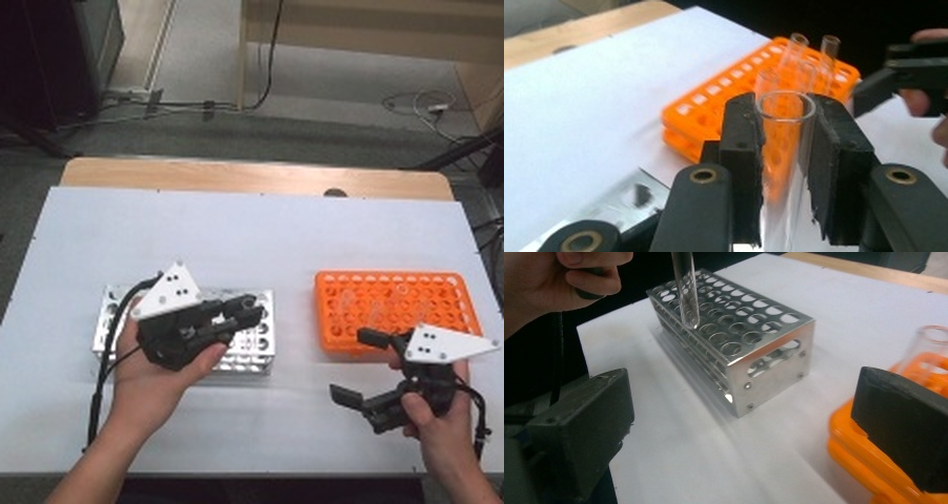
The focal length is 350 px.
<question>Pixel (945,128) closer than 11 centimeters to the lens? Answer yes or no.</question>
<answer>No.</answer>
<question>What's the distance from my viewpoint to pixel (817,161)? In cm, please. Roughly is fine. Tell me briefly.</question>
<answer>Depth: 9 centimeters.</answer>
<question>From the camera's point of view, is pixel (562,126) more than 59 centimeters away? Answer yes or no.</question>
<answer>No.</answer>
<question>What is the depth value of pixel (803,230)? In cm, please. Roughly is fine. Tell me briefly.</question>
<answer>Estimated at 29 centimeters.</answer>
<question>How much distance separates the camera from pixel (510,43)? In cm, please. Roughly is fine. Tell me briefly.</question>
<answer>Maybe 48 centimeters.</answer>
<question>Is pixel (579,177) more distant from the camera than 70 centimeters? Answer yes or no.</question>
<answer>No.</answer>
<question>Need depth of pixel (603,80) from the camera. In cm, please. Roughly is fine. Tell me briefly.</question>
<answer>Somewhere near 41 centimeters.</answer>
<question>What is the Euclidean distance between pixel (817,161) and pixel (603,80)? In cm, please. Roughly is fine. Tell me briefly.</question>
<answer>Somewhere around 37 centimeters.</answer>
